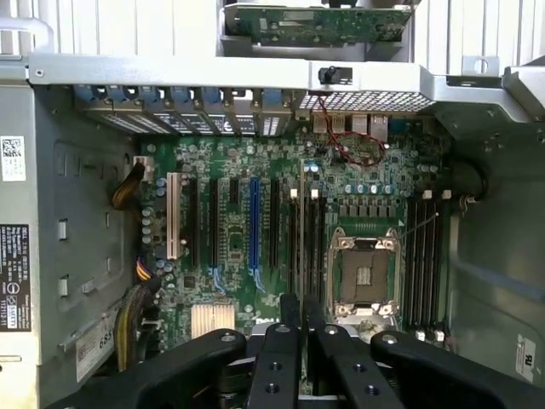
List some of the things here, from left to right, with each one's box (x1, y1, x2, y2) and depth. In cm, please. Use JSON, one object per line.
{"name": "black yellow cable bundle", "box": [112, 162, 146, 210], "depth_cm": 27.8}
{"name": "black yellow cable bundle", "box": [114, 278, 161, 372], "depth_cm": 27.4}
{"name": "black yellow cable bundle", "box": [136, 256, 155, 281], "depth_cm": 31.3}
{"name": "green circuit board", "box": [141, 120, 450, 349], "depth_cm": 34.0}
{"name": "white PCI slot", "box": [166, 173, 181, 260], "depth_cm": 33.1}
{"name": "black RAM slot", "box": [188, 179, 200, 268], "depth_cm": 34.3}
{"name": "beige heatsink", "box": [191, 304, 235, 338], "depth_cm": 34.9}
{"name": "black RAM slot", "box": [209, 179, 220, 268], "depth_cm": 33.9}
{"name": "green circuit board", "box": [226, 4, 411, 47], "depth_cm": 30.4}
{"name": "black RAM slot", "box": [229, 179, 239, 204], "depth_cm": 34.0}
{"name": "blue PCIe slot", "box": [249, 177, 266, 292], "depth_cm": 33.8}
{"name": "black RAM slot", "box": [269, 179, 280, 268], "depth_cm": 34.3}
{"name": "black RAM slot", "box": [287, 201, 298, 293], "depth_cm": 34.7}
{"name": "black RAM slot", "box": [305, 199, 317, 295], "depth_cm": 35.1}
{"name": "black RAM slot", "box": [317, 198, 326, 303], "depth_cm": 34.3}
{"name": "red wire", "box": [318, 97, 386, 167], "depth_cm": 33.5}
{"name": "black RAM slot", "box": [403, 199, 416, 330], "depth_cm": 35.7}
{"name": "black RAM slot", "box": [414, 201, 427, 329], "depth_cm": 35.2}
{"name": "black RAM slot", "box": [422, 201, 437, 329], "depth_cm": 35.5}
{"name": "black RAM slot", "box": [431, 203, 447, 325], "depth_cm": 36.0}

